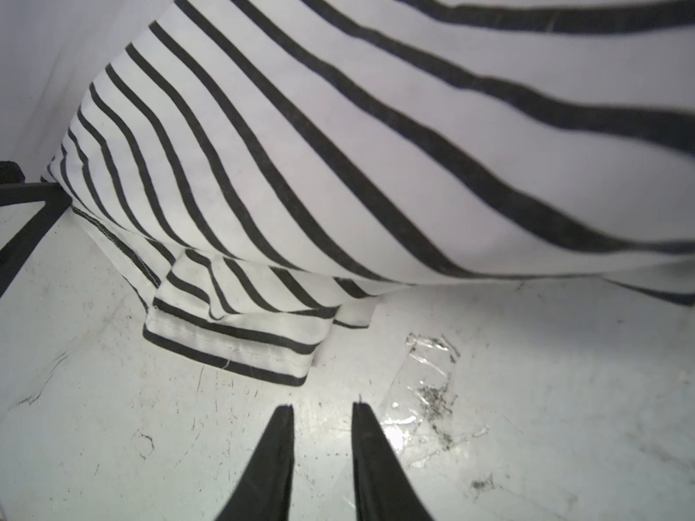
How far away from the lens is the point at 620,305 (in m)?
0.11

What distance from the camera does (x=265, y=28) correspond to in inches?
4.97

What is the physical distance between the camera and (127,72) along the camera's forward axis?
0.15m

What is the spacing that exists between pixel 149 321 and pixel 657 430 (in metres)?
0.23

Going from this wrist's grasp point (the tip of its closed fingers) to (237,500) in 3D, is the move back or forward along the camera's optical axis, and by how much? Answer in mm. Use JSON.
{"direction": "back", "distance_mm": 36}

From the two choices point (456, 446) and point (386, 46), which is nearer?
point (386, 46)

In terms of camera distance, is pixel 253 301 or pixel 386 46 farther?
pixel 253 301

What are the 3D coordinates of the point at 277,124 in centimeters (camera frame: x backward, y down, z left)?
(-11.4, -5.1, 2.9)

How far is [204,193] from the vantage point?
0.406 feet

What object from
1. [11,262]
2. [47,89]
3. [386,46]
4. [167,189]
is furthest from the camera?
[47,89]

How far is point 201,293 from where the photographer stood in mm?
165

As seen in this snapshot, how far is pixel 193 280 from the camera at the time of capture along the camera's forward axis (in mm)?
165

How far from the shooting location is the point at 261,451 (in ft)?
0.24

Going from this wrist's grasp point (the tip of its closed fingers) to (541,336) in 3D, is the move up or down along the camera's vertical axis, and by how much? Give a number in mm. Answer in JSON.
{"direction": "up", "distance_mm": 21}

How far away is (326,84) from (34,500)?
1.496ft

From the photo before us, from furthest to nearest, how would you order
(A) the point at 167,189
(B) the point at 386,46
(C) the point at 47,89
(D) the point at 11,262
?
(C) the point at 47,89, (D) the point at 11,262, (A) the point at 167,189, (B) the point at 386,46

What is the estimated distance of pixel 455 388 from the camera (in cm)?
13.4

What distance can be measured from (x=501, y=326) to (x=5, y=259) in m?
0.28

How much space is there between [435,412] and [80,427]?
0.963 ft

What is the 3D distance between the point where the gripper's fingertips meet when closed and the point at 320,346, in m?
0.06

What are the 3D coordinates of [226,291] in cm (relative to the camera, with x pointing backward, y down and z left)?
(-14.7, 1.5, 6.4)

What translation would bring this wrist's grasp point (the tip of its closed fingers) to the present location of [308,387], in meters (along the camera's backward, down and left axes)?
(-0.062, 0.016, 0.011)

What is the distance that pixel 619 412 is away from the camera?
0.12 metres

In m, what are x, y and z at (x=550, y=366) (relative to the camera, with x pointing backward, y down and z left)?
(-0.122, 0.038, -0.077)

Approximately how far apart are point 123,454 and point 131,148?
0.718 feet

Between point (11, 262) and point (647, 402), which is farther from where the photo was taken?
point (11, 262)

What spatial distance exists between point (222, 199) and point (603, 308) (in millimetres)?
150
